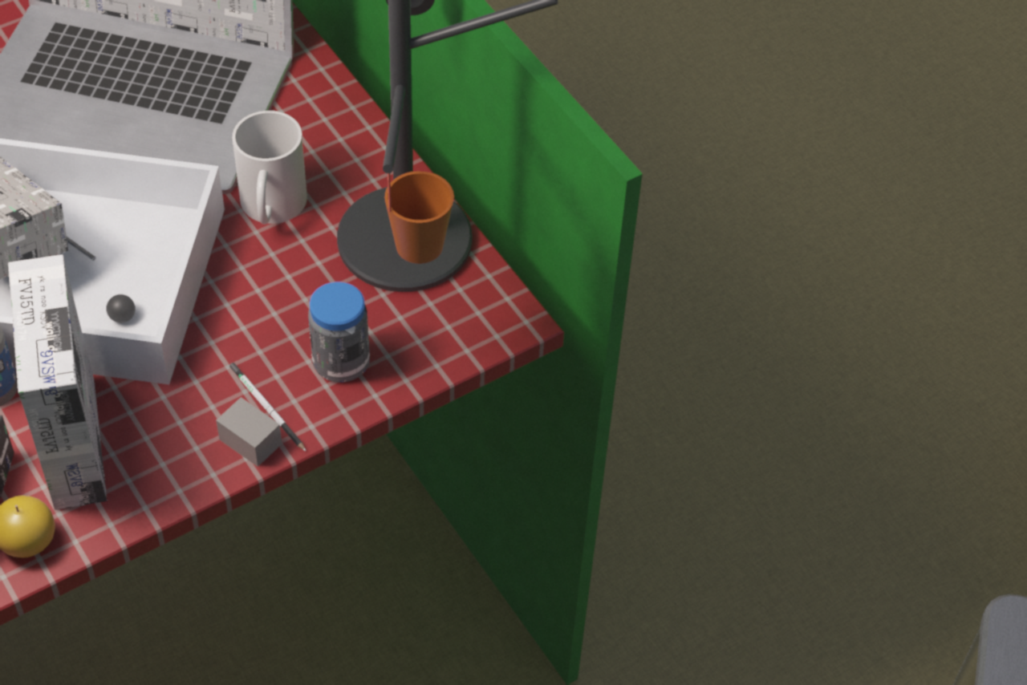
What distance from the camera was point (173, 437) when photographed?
199.8cm

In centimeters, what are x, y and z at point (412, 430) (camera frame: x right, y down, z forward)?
(-16.1, 14.1, 297.3)

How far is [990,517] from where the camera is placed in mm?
3052

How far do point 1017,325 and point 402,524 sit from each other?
1162 millimetres

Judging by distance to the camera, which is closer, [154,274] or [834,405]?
[154,274]

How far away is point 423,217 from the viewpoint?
6.399ft

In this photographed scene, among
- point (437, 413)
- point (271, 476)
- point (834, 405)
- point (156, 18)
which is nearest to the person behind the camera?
point (271, 476)

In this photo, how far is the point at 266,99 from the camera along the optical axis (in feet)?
7.528

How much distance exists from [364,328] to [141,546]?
32.8cm

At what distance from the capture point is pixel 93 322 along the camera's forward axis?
2.086m

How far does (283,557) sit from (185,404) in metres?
0.979

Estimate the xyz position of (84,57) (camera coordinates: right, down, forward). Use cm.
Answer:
(-53.7, -35.7, 232.7)

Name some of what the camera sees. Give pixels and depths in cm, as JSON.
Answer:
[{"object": "block", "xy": [249, 431], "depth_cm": 196.1}, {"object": "box", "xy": [56, 382], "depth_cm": 177.9}]

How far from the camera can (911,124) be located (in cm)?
359.6

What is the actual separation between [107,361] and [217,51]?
0.507 m

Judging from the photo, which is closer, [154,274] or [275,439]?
[275,439]

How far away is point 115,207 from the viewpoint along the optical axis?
7.188 ft

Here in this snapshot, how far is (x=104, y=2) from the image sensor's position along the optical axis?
2.352 m
